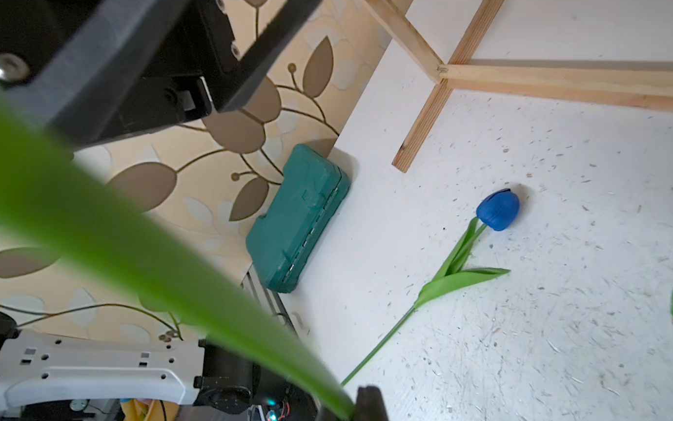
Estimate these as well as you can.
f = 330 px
Given the spot at pixel <490, 326> and the spot at pixel <145, 419>, the farther one from the lens is the spot at pixel <145, 419>.
The distance between the lens and the spot at pixel <379, 261> is 0.46 meters.
In this image, the depth of the spot at pixel <384, 231> is roughly 0.48 meters.
Looking through the camera, the spot at pixel <360, 96> is about 0.73 meters away.
The photo places the spot at pixel <665, 361> at a depth of 0.22 meters.
The distance of the spot at pixel <384, 231> from the spot at pixel <379, 261> is about 0.04 meters.
From the lens, the spot at pixel <461, 338> is about 0.33 meters away.
